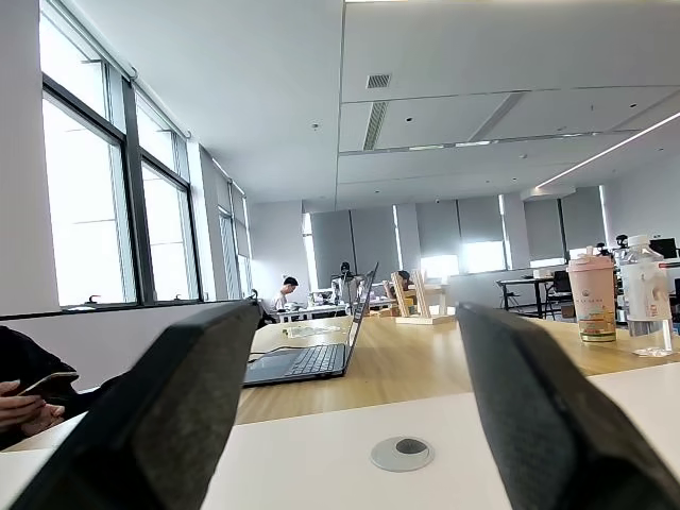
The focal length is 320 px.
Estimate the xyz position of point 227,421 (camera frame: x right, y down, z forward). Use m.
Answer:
(-0.027, 0.033, 0.074)

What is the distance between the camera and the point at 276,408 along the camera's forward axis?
419 millimetres

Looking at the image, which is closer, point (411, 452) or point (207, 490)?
point (207, 490)

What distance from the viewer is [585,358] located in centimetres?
45.0

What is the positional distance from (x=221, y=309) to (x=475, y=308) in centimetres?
6.3

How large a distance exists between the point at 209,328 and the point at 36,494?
33 millimetres

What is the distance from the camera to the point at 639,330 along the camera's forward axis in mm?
462

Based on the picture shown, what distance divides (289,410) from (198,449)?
37.3 centimetres

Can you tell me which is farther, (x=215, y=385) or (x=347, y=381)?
(x=347, y=381)

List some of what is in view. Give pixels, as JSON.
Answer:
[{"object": "white ceiling", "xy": [267, 85]}, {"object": "laptop", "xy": [308, 358]}, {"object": "air vent", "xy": [378, 81]}]

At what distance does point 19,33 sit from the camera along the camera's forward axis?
152.0 centimetres

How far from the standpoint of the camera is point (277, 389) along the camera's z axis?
496 millimetres

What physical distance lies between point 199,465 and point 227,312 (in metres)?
0.030

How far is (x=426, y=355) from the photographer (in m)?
0.586

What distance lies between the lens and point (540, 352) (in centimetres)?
6.1

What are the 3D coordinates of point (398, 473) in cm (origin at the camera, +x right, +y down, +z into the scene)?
(3.6, 13.8, 22.6)

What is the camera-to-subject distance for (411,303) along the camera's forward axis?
3.411ft

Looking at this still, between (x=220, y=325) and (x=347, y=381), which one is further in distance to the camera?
(x=347, y=381)
